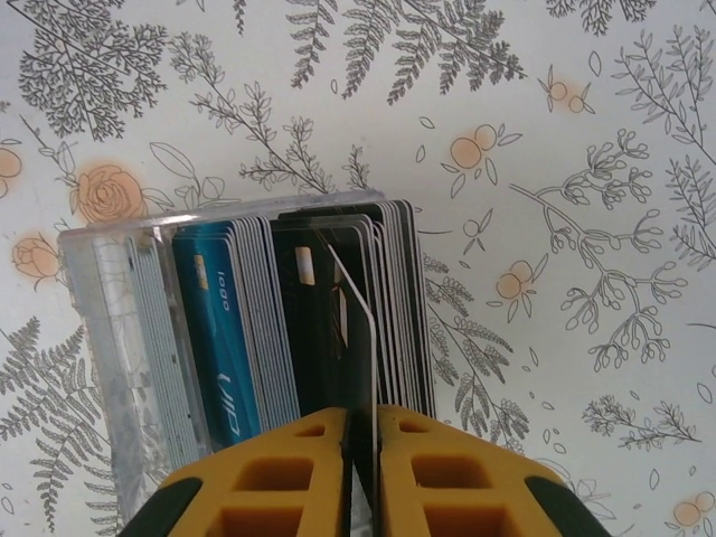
* **depth reading for the spot at (100,207):** 0.18 m
* **the spot at (374,196) depth from viewpoint:** 0.18 m
* **the floral tabletop @ (559,168) range from camera:** 0.18 m
* **camera-to-spot at (308,73) distance:** 0.17 m
* **the spot at (665,243) depth:** 0.18 m
